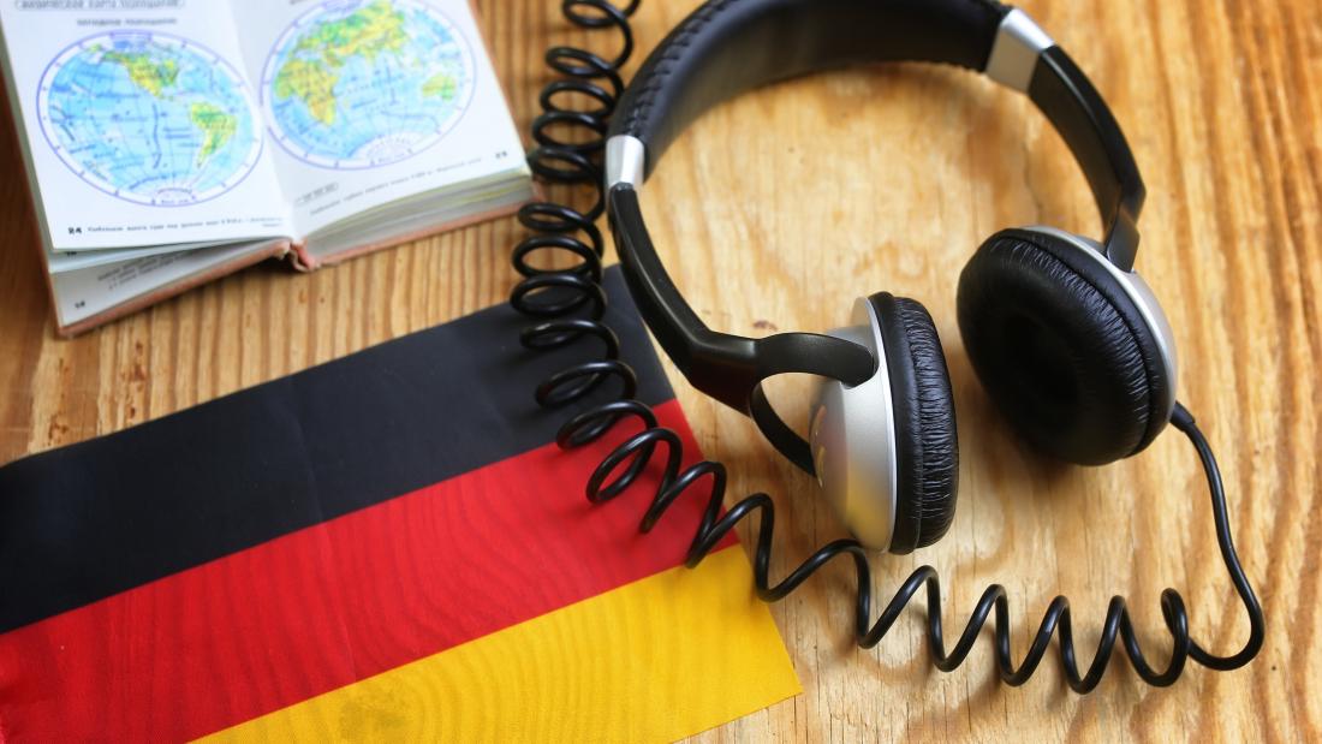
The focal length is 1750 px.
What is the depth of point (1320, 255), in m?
0.636
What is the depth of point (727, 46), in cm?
61.4
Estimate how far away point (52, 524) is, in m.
0.587
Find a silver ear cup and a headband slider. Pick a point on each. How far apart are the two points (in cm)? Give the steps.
Silver ear cup: at (858, 439), depth ≈ 52.3 cm
Headband slider: at (1017, 51), depth ≈ 62.7 cm
Difference in the image plane ≈ 15.2 cm
Depth difference = 62.7 - 52.3 = 10.4 cm
Straight-line distance = √(difference in the image plane² + depth difference²) = √(15.2² + 10.4²) = 18.4 cm
